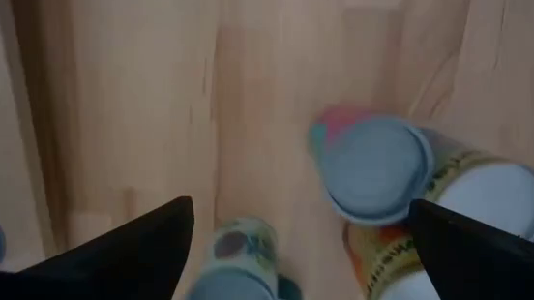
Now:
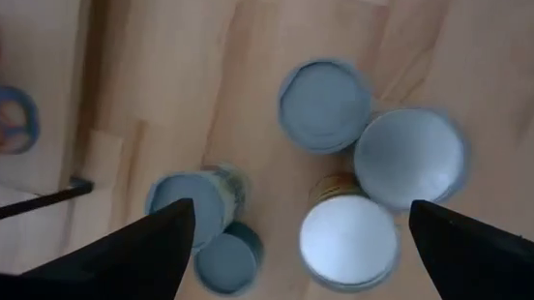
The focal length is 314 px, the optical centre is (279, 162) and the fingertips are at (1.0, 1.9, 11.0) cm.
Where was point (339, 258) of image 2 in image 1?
out of view
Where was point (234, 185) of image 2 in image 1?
[268, 252]
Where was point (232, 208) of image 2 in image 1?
[275, 280]
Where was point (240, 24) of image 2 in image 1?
[226, 58]
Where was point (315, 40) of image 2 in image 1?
[326, 67]
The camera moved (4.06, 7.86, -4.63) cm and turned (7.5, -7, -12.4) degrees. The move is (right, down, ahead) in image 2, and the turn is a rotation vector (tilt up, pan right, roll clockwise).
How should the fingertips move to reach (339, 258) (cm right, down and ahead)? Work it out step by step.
In image 1: out of view, so can't triangulate
Depth by eye: about 20.1 cm
Right of the camera = (x - centre x) * depth / focal length = (339 - 279) * 20.1 / 314 = 3.8 cm
Down from the camera = (y - centre y) * depth / focal length = (258 - 162) * 20.1 / 314 = 6.1 cm
Offset = (right, down, depth) - fingertips = (3.8, 6.1, 20.1) - (1.0, 1.9, 11.0) = (2.8, 4.2, 9.1) cm
Would closing now pinch that exact spot? no
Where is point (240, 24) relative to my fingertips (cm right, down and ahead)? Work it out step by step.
In image 1: (226, 58)
Lens distortion: small
With the camera's turn undone = (226, 58) rotated by (-7.5, 7, 12.4) degrees = (284, 98)
Shift in y = 98 - 24 = 74 px
Pixels from centre = 98 - 162 = -64 px
Depth = (focal length * move down - pixels from centre * move ahead) / shift = (314 * 7.86 - (-64) * (-4.63)) / 74 = (2468.04 - 296.32) / 74 = 2171.72 / 74 = 29.3 cm
Right of the camera = (x - centre x) * depth / focal length = (240 - 279) * 29.3 / 314 = -3.6 cm
Down from the camera = (y - centre y) * depth / focal length = (24 - 162) * 29.3 / 314 = -12.9 cm
Offset = (right, down, depth) - fingertips = (-3.6, -12.9, 29.3) - (1.0, 1.9, 11.0) = (-4.6, -14.8, 18.3) cm
Would closing now pinch that exact spot? no
